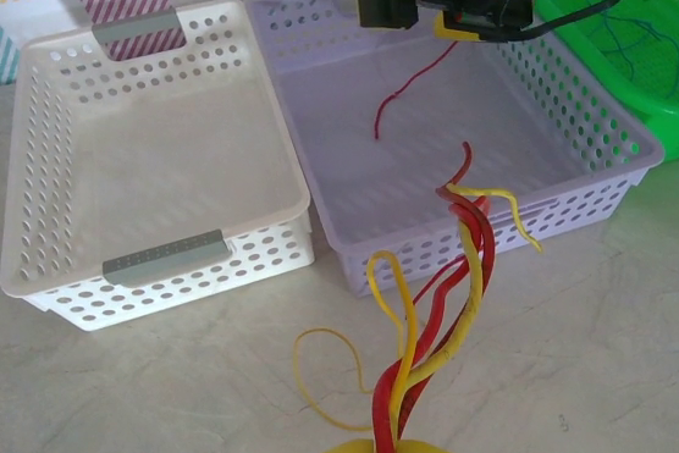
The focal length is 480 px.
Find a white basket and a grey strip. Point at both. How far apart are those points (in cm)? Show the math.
White basket: at (159, 194), depth ≈ 44.7 cm
Grey strip: at (164, 20), depth ≈ 46.1 cm
Difference in the image plane ≈ 17.3 cm
Depth difference = 46.1 - 44.7 = 1.4 cm
Distance = √(difference in the image plane² + depth difference²) = √(17.3² + 1.4²) = 17.4 cm
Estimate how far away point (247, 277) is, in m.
0.387
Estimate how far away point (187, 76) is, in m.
0.509
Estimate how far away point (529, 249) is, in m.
0.405
